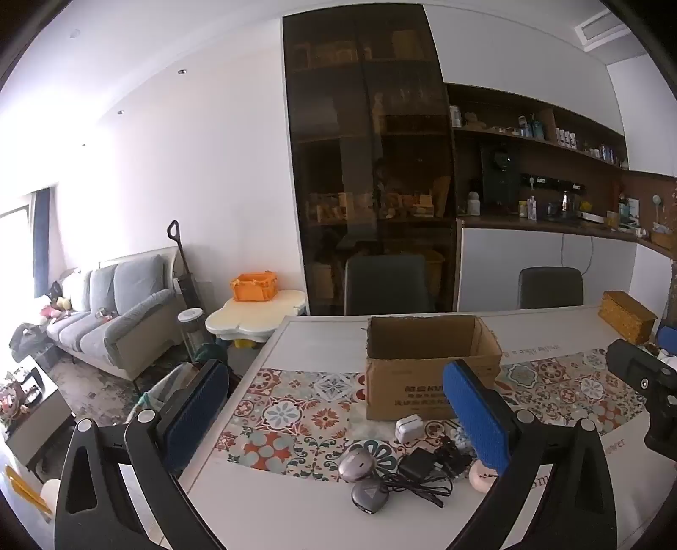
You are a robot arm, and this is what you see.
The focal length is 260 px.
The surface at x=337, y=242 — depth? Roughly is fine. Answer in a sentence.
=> The range from the camera to the surface at x=337, y=242 is 143 cm.
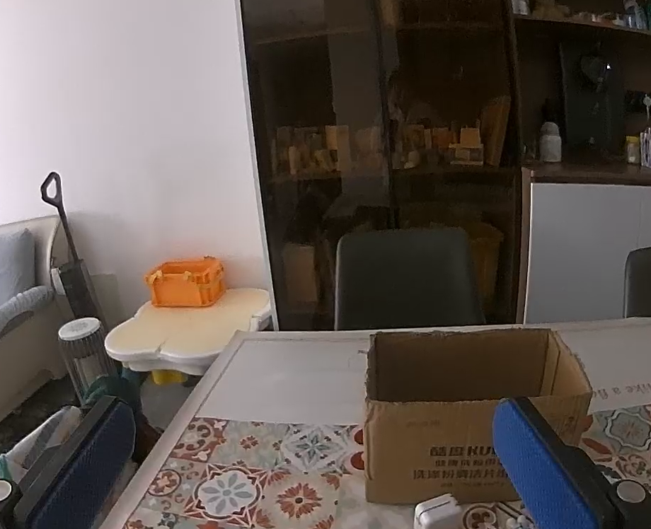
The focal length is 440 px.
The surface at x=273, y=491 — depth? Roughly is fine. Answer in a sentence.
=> The range from the camera to the surface at x=273, y=491 is 47 cm.
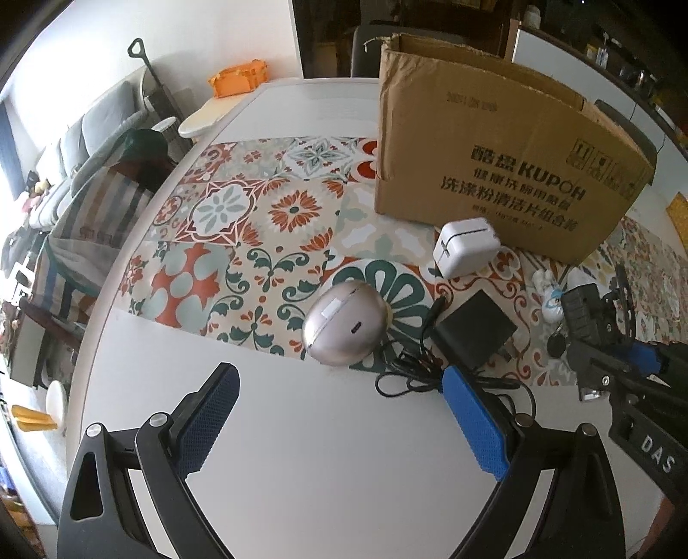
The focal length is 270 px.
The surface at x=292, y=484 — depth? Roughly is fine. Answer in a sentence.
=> The range from the camera to the surface at x=292, y=484 is 15 cm.
